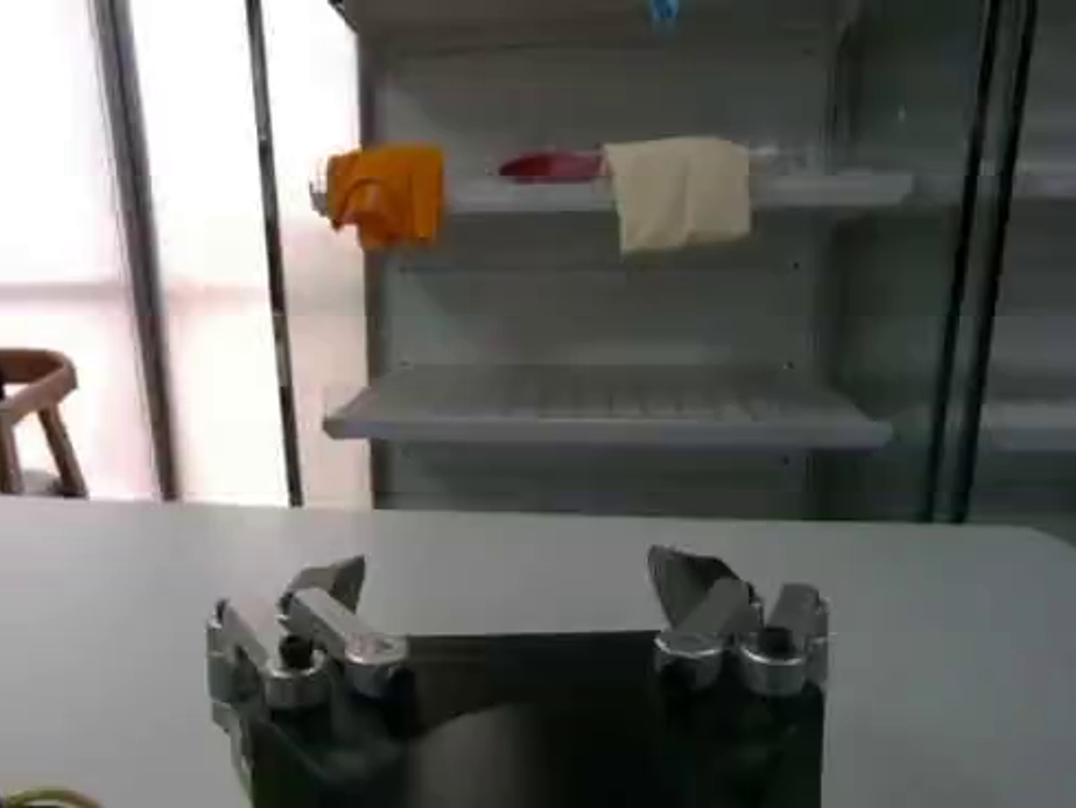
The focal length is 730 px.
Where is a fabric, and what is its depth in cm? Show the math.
Pixel: (677, 174)
Edges: (616, 199), (747, 186)
Span in pixels = √((747 - 616)² + (199 - 186)²) = 132 px
Real span ≈ 18.8 cm
Distance = focal length × real span / span in pixels = 730 × 18.8 / 132 = 104.0 cm
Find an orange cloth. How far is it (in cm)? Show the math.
Pixel: (385, 181)
Edges: (328, 196), (442, 196)
Span in pixels = 442 - 328 = 114 px
Real span ≈ 18.3 cm
Distance = focal length × real span / span in pixels = 730 × 18.3 / 114 = 117.2 cm
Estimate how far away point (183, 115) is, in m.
1.747
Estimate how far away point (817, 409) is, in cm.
119.6
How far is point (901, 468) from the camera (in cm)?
109.4
